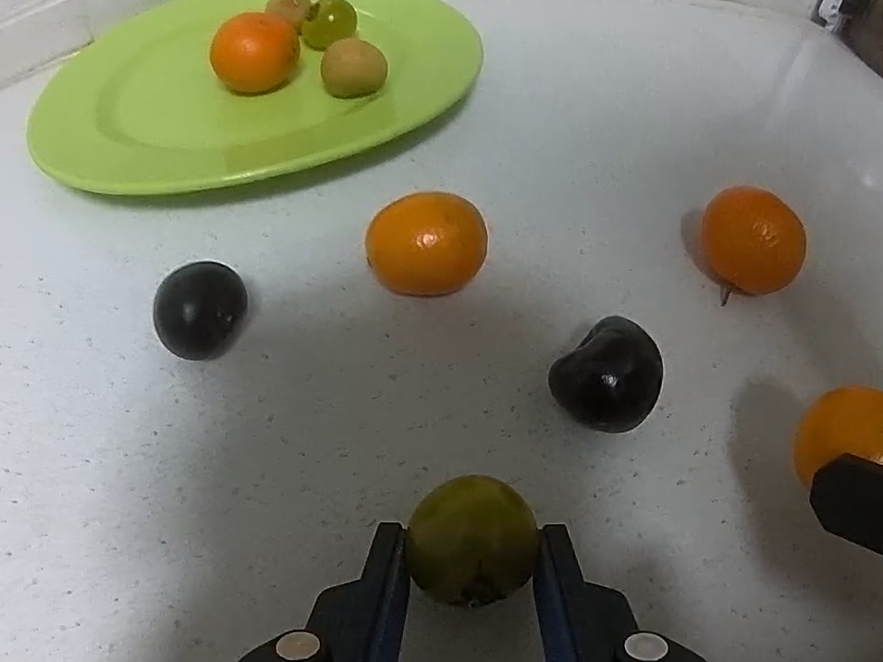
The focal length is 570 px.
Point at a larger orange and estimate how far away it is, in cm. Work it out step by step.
Pixel: (428, 242)
Endpoints: (365, 243), (486, 243)
Span in the image = 486 − 365 = 121 px
Physical span ≈ 3.5 cm
Depth = focal length × physical span ÷ span in the image = 570 × 3.5 ÷ 121 = 16.5 cm
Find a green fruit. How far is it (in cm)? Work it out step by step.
Pixel: (474, 534)
Endpoints: (405, 541), (538, 541)
Span in the image = 538 − 405 = 133 px
Physical span ≈ 2.7 cm
Depth = focal length × physical span ÷ span in the image = 570 × 2.7 ÷ 133 = 11.6 cm
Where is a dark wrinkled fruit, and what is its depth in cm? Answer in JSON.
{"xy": [202, 300], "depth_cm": 13.8}
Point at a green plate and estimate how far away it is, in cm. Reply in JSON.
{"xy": [135, 116], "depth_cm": 20.4}
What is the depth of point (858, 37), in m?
0.428
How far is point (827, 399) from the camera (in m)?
0.123
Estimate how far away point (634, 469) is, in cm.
15.2
